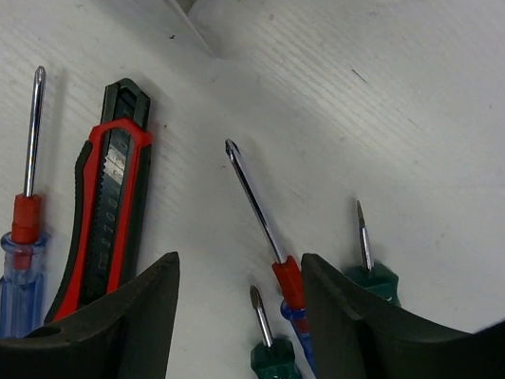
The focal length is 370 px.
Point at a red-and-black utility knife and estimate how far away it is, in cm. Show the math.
Pixel: (113, 162)
Edge pixels: (76, 198), (143, 211)
Apparent size = √((143 - 76)² + (211 - 198)²) = 68 px
Actual size ≈ 3.1 cm
Distance from the camera = focal length · actual size / apparent size = 370 · 3.1 / 68 = 16.9 cm
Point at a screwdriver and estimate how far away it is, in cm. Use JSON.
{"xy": [21, 284], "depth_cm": 18.4}
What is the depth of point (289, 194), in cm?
18.7
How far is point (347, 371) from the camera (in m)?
0.087
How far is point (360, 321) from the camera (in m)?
0.079
